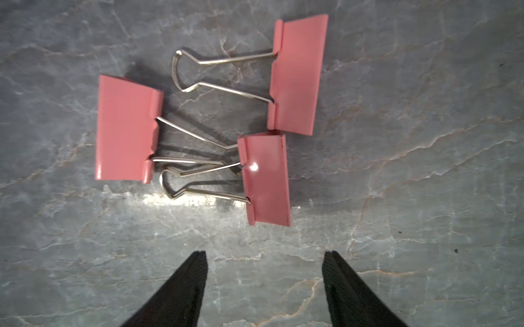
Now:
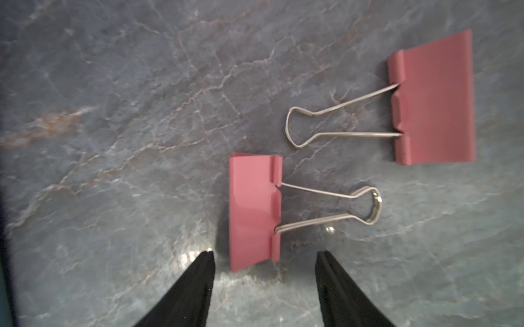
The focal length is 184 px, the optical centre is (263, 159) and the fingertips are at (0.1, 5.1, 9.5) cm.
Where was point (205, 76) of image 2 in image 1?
out of view
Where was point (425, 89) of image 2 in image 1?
[291, 62]
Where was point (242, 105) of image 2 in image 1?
[132, 29]
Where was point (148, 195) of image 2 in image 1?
[32, 96]
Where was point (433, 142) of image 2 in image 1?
[289, 112]
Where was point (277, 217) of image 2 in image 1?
[153, 148]
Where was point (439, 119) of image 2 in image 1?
[296, 93]
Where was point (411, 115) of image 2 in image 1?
[279, 86]
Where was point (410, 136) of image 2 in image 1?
[276, 104]
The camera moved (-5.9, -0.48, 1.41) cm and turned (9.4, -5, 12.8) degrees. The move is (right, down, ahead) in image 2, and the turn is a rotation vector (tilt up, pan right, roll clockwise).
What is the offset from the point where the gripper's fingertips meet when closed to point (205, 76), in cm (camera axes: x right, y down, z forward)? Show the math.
Same point in image 1: out of view, so can't triangulate
Depth by eye: about 9.5 cm
Right of the camera: about -3.0 cm
Down from the camera: about -4.0 cm
Offset = (right, down, depth) - fingertips = (-3.0, -4.0, 9.5) - (0.1, 5.1, 9.5) = (-3.1, -9.1, 0.0) cm
Between the fingers? no
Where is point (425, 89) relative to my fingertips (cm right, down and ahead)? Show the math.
Same point in image 1: (291, 62)
Lens distortion: small
Without the rotation = (291, 62) rotated by (-9.4, 5, -12.8) degrees = (287, 92)
Disparity in x = 287 - 425 = -138 px
Pixels from centre = 287 - 263 = 24 px
Depth = (focal length * move right - pixels from centre * move ahead) / disparity = (184 * (-5.9) - 24 * 1.41) / (-138) = (-1085.6 - 33.84) / (-138) = -1119.44 / (-138) = 8.1 cm
Right of the camera: about 7.2 cm
Down from the camera: about -2.9 cm
Offset = (right, down, depth) - fingertips = (7.2, -2.9, 8.1) - (0.1, 5.1, 9.5) = (7.1, -8.0, -1.4) cm
Between the fingers? no
